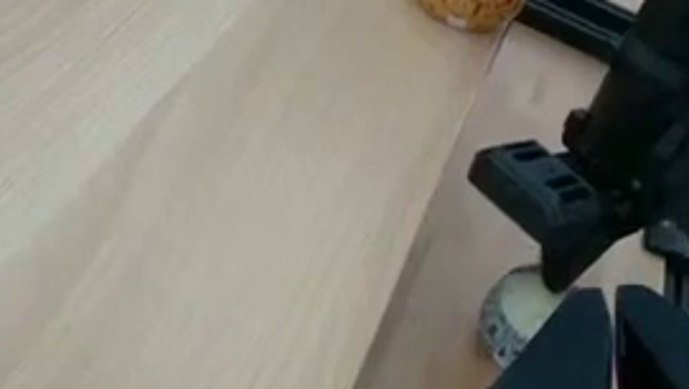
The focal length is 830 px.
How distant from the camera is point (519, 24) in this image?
28.30 inches

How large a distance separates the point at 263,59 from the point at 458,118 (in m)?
0.086

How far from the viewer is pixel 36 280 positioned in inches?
10.41

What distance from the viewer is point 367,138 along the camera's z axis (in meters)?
0.340

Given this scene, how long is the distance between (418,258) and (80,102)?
241mm

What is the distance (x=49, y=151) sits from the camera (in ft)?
0.980

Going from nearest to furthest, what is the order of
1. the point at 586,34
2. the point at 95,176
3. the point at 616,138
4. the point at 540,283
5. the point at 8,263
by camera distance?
the point at 8,263, the point at 95,176, the point at 616,138, the point at 540,283, the point at 586,34

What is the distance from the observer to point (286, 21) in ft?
1.251

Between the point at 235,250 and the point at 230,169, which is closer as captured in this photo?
the point at 235,250

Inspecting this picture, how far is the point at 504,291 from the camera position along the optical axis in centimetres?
45.4

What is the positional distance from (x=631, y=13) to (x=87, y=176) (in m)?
0.599

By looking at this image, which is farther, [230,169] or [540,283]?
[540,283]

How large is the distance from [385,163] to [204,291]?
93mm

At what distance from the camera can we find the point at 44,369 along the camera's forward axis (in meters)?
0.247

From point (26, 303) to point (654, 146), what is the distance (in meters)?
0.262

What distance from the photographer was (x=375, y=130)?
345 mm

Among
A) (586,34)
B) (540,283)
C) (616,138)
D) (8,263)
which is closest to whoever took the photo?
(8,263)

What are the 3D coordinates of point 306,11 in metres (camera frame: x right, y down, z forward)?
(-0.016, -0.085, 0.392)

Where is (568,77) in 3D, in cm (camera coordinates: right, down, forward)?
(19.1, -10.0, 68.0)

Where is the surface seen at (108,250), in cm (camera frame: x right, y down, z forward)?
(-7.1, 1.7, 27.7)

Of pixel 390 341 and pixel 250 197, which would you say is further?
pixel 390 341

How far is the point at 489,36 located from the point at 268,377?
230mm

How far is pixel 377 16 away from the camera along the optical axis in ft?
1.324
